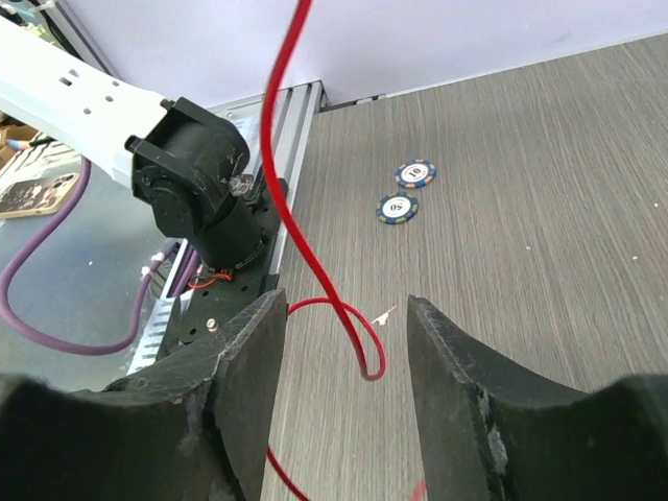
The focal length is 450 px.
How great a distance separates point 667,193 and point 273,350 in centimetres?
35.3

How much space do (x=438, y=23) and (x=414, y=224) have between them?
309 mm

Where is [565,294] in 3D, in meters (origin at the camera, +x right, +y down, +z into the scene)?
(0.165, 0.032, 0.313)

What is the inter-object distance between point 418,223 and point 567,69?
0.258 metres

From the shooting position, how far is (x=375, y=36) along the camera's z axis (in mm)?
580

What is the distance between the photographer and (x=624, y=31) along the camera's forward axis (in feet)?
1.755

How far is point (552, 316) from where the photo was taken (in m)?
0.306

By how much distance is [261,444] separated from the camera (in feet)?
0.375

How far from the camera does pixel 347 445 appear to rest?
0.976 ft

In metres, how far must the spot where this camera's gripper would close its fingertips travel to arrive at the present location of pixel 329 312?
0.226

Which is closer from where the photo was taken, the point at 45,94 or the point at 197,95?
the point at 45,94

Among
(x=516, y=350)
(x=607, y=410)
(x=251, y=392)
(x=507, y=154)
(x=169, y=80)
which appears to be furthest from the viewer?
(x=169, y=80)

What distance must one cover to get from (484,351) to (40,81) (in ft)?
1.166

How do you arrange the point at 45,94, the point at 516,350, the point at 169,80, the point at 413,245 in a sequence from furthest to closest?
the point at 169,80, the point at 413,245, the point at 45,94, the point at 516,350

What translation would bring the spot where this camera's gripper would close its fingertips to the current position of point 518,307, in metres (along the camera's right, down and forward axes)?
(0.130, 0.024, 0.170)

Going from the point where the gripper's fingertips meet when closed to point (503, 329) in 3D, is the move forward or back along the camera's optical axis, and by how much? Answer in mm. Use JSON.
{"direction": "forward", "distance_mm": 163}

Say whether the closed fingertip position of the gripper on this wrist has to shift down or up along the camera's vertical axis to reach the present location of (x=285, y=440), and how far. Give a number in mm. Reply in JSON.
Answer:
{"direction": "down", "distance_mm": 115}

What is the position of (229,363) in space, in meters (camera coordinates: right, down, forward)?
(-0.020, 0.022, 0.087)

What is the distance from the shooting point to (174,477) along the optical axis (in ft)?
0.206

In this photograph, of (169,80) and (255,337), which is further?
(169,80)

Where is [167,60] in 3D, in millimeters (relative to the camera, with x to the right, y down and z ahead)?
(-231, -265, 637)

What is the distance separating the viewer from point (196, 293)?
0.424 metres

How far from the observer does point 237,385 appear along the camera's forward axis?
0.295ft

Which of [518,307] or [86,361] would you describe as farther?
[86,361]

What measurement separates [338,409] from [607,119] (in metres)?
0.358

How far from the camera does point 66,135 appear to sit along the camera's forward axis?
1.114 ft
